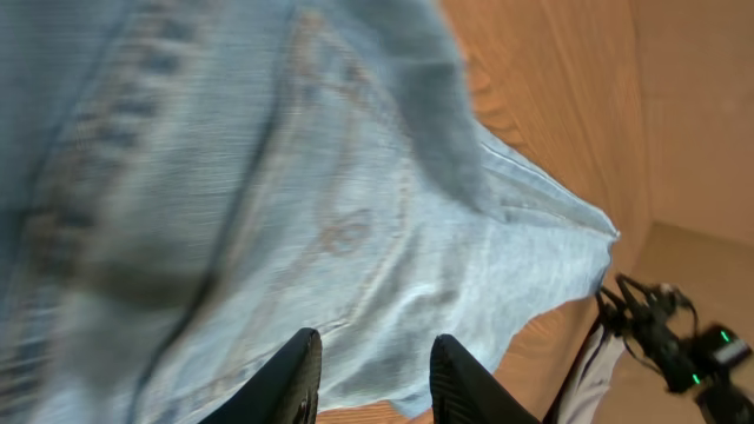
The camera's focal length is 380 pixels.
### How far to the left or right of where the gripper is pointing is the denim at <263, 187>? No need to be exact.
Roughly 0.05m to the left for the denim at <263, 187>.

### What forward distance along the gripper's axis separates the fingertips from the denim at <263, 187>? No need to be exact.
Estimated 0.09m.

